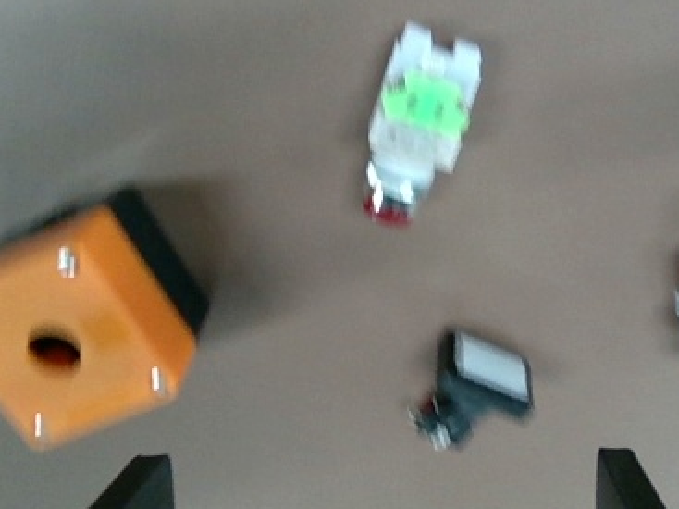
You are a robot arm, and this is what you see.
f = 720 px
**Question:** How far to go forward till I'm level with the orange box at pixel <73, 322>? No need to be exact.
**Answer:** about 0.12 meters

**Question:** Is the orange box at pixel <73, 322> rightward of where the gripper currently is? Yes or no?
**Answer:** no

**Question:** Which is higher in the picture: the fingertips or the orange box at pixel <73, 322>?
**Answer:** the orange box at pixel <73, 322>

